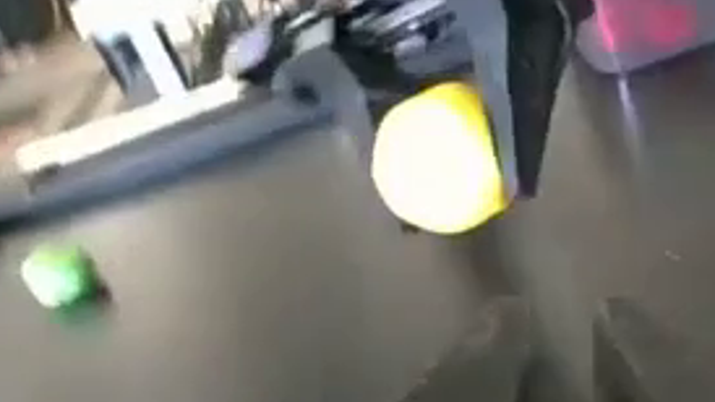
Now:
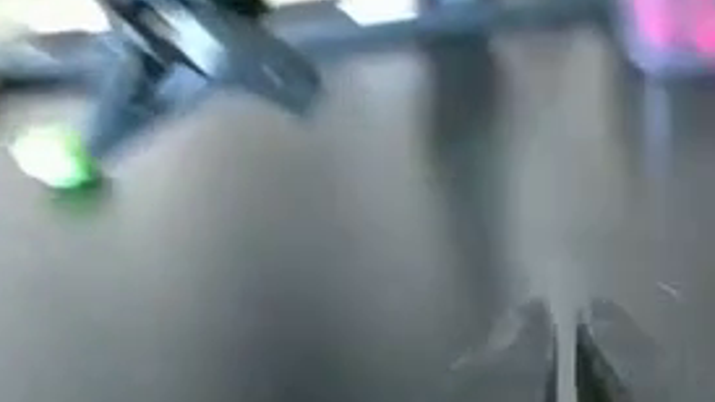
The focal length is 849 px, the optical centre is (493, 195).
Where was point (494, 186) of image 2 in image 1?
hidden
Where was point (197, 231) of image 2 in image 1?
[198, 311]
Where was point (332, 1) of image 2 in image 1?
hidden
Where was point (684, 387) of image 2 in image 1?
on the gripper
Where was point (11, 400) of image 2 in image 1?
out of view
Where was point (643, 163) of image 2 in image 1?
[619, 151]
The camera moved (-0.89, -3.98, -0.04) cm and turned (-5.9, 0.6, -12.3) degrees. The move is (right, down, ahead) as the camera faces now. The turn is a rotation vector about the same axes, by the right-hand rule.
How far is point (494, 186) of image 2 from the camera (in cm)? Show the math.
In image 1: hidden, so can't triangulate
Estimated depth ≈ 46.6 cm
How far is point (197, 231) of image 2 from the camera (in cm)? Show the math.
In image 1: (198, 311)
Lens distortion: small
Without the rotation = (198, 311) rotated by (5.9, -0.6, 12.3) degrees = (181, 158)
Disparity in y = 158 − 231 = -73 px
Pixels from centre = 158 − 195 = -37 px
Depth = (focal length × move down − pixels from centre × move ahead) ÷ disparity = (849 × (-3.98) − (-37) × (-0.04)) ÷ (-73) = (-3379.02 − 1.48) ÷ (-73) = -3380.5 ÷ (-73) = 46.3 cm
